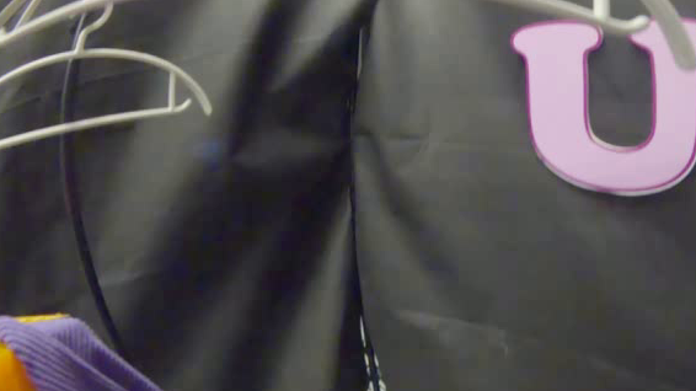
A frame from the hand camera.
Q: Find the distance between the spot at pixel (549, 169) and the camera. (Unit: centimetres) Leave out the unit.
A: 51.9
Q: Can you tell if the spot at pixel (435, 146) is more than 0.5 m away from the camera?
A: Yep
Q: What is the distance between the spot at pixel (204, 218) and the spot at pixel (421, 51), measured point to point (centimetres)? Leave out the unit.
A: 48.9
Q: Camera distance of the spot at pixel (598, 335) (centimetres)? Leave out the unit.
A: 45.0
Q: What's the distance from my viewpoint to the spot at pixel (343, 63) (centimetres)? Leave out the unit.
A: 75.2
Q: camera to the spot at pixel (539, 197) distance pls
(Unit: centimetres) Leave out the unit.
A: 52.9
